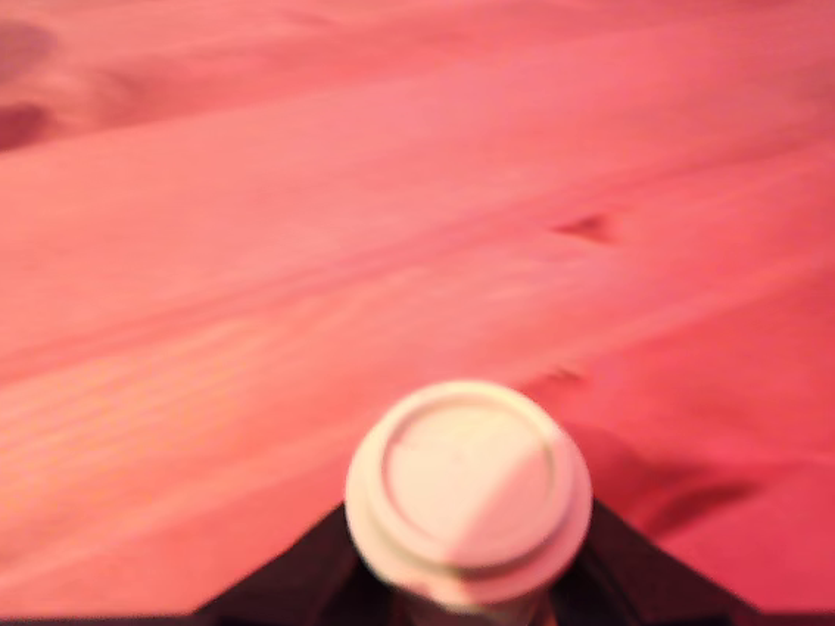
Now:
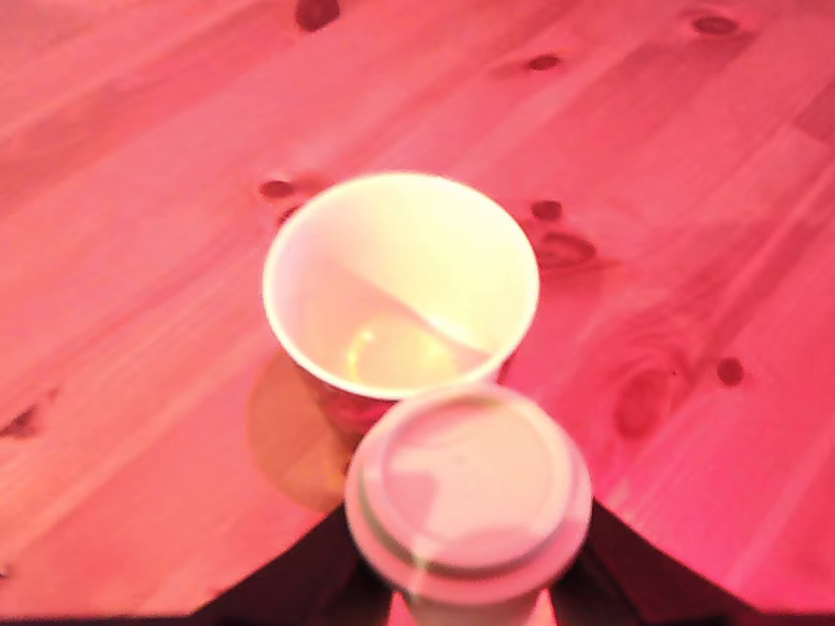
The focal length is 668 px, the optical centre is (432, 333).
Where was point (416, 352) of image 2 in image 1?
out of view
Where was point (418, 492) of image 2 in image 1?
moved
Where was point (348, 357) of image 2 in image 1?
out of view
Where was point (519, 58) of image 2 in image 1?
out of view
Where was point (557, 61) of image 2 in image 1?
out of view
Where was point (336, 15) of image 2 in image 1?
out of view
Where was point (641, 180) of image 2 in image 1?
out of view
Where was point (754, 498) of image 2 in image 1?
out of view
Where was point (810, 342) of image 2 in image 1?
out of view
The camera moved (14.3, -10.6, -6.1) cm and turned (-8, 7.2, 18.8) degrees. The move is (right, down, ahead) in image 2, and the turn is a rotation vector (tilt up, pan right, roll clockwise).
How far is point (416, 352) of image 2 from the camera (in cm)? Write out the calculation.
In image 1: out of view, so can't triangulate
Depth ≈ 26.6 cm
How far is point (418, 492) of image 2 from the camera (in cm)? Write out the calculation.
In image 1: it moved, so can't triangulate
Depth ≈ 9.3 cm
